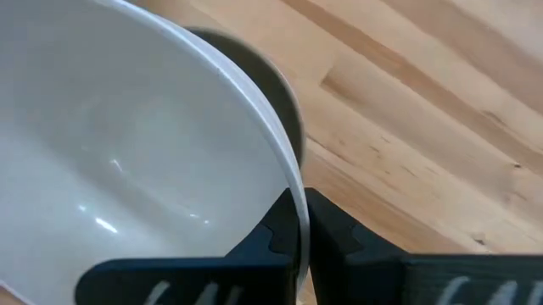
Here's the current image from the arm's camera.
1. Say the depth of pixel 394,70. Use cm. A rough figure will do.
Depth: 25 centimeters.
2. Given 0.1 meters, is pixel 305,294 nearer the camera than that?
no
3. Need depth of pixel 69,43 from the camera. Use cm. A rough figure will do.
It's about 11 centimeters away.
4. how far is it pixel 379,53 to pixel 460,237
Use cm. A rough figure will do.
They're about 22 centimeters apart.
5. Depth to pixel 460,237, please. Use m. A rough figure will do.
Somewhere near 0.30 meters.
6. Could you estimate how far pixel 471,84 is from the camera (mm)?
253 millimeters from the camera.
